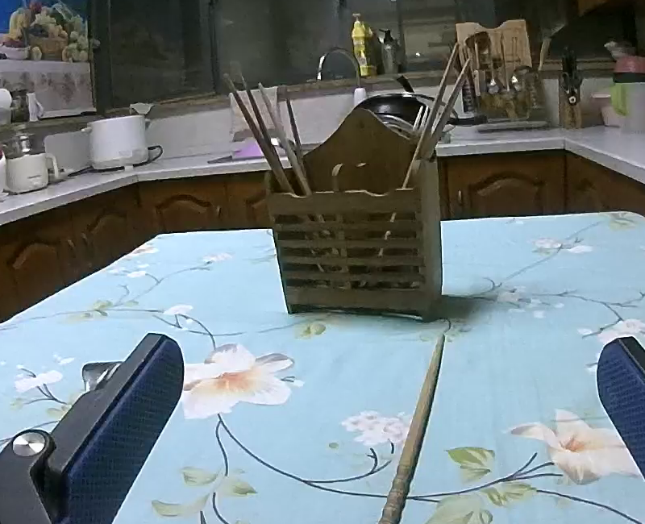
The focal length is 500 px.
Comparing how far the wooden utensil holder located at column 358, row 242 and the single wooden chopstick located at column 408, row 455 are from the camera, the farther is the wooden utensil holder.
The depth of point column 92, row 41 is 2.11 m.
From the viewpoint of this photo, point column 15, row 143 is 1.37 m away.
